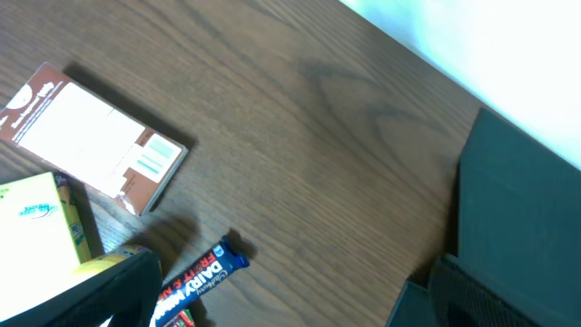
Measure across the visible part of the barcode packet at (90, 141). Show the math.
Actual span ≈ 15.3 cm
Opposite edges: (15, 95), (164, 186)
Span in the image = √((164 − 15)² + (186 − 95)²) = 175 px
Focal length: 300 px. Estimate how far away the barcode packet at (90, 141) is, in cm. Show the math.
Depth = focal length × actual span / span in the image = 300 × 15.3 / 175 = 26.2 cm
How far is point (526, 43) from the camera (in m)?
0.301
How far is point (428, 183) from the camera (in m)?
0.357
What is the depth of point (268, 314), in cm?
30.8
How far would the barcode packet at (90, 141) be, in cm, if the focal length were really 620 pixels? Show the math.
Depth = focal length × actual span / span in the image = 620 × 15.3 / 175 = 54.2 cm
